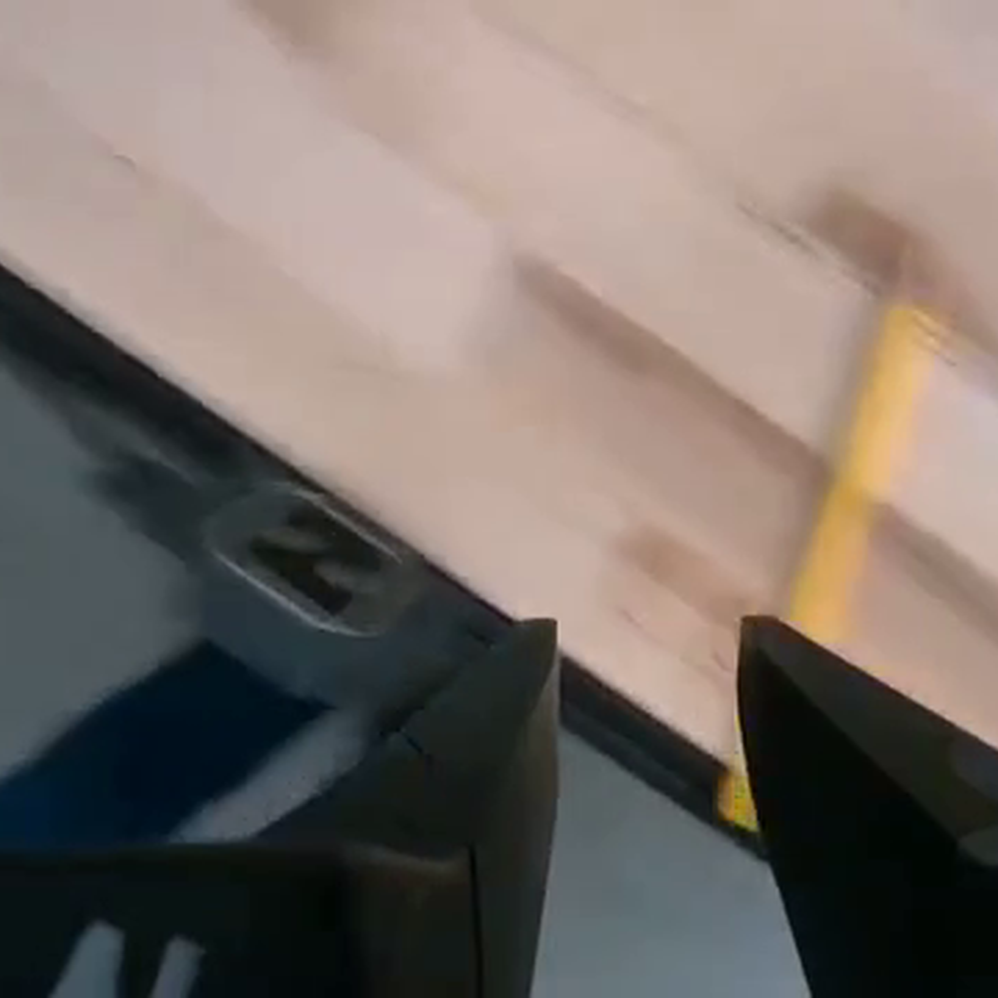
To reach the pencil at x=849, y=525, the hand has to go right.
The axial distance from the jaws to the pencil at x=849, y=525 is 133 millimetres.
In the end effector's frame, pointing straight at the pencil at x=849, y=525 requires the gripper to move down.
